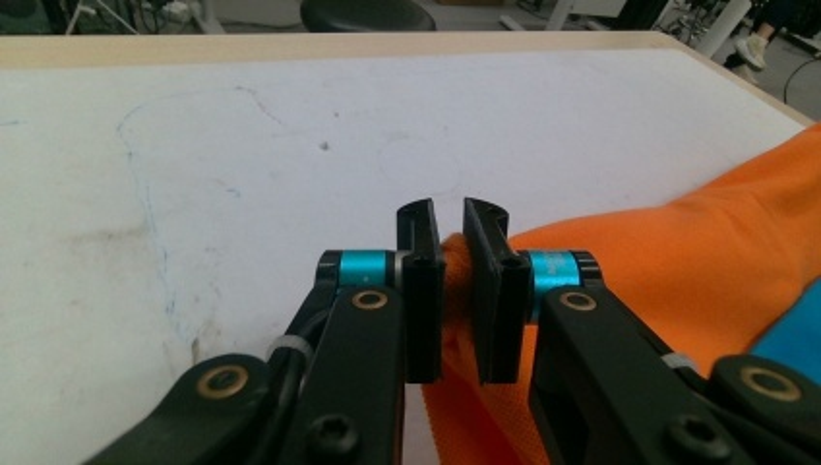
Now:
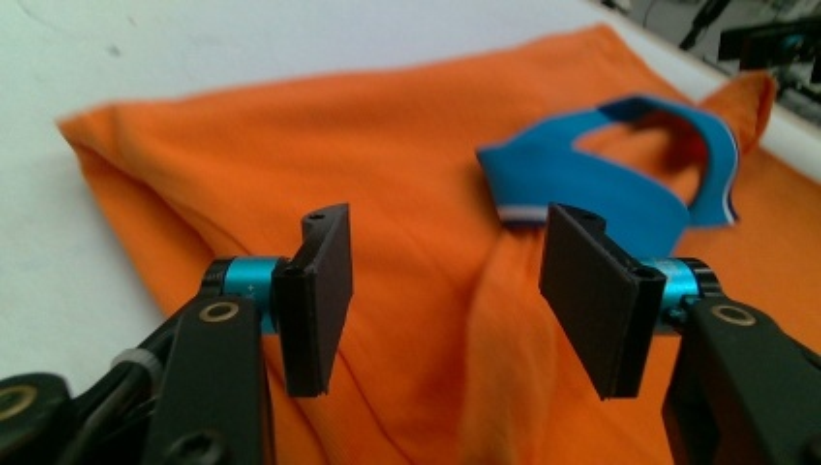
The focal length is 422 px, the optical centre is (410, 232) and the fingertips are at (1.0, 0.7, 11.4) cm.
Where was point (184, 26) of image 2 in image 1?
[377, 119]
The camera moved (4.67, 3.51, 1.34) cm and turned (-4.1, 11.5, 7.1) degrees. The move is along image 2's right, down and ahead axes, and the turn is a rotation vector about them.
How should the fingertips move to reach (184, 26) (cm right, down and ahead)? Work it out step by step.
Match in image 1: (377, 119)
Lens distortion: small
Corrected for the turn = (377, 119) rotated by (4.1, -11.5, -7.1) degrees = (271, 91)
Shift in x = 271 − 184 = 87 px
Pixels from centre = 271 − 410 = -139 px
Depth = (focal length × move right − pixels from centre × move ahead) ÷ shift = (422 × 4.67 − (-139) × 1.34) ÷ 87 = (1970.74 − (-186.26)) ÷ 87 = 2157 ÷ 87 = 24.8 cm
Right of the camera ≈ -13.4 cm
Down from the camera ≈ -12.3 cm
From the fingertips = (right, down, depth) − fingertips = (-13.4, -12.3, 24.8) − (1.0, 0.7, 11.4) = (-14.4, -13.0, 13.4) cm
Between the fingers? no
